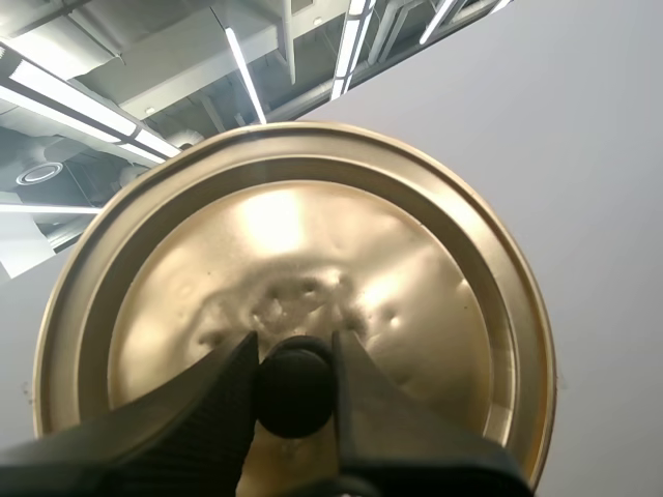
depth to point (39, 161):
275.8cm
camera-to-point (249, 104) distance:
340.8cm
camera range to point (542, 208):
34.4cm
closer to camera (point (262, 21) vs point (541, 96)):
point (541, 96)
